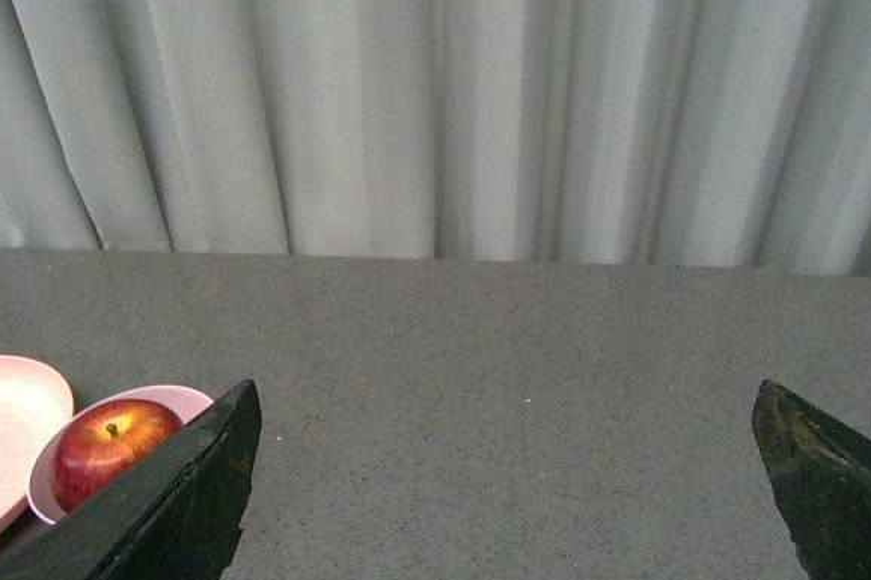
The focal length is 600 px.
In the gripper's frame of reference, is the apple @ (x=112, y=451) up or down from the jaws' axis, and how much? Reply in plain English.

The gripper's vertical error to the apple @ (x=112, y=451), expressed in its own frame, is 21.4 centimetres down.

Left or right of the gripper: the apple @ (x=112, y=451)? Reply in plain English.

Relative to the gripper, the apple @ (x=112, y=451) is on the left.

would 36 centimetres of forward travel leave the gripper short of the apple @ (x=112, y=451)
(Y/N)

N.

